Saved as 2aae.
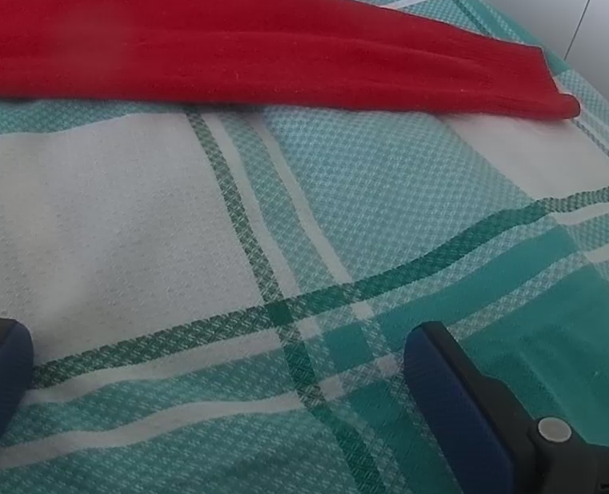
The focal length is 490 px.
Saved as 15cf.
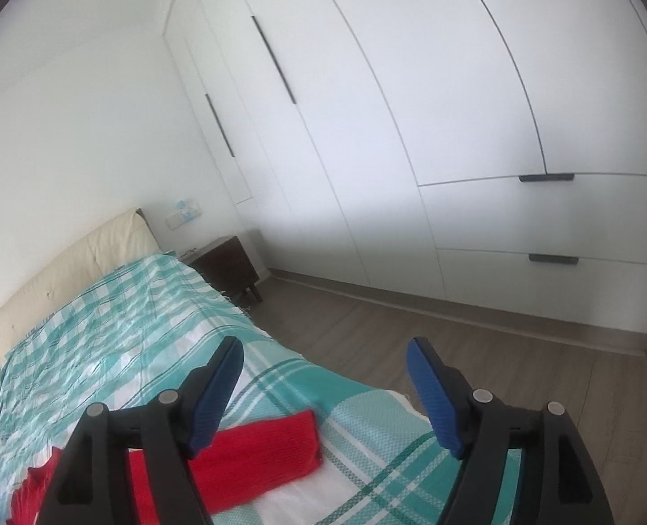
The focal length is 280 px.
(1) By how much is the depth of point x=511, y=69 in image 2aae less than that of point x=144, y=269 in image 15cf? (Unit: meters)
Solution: 1.080 meters
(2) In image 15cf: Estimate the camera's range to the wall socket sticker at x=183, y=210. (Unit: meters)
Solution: 1.745 meters
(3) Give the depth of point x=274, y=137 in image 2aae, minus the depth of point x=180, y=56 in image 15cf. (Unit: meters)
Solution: -1.264 meters
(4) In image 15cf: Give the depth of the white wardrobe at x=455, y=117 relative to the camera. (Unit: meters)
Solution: 0.561 meters
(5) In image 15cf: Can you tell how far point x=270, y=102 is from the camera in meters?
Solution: 1.042 meters
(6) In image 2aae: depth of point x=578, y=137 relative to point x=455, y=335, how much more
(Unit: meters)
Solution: 0.074 meters
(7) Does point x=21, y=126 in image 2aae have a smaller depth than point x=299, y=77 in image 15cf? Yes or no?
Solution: yes
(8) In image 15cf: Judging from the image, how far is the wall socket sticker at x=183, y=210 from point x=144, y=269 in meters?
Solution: 0.601 meters
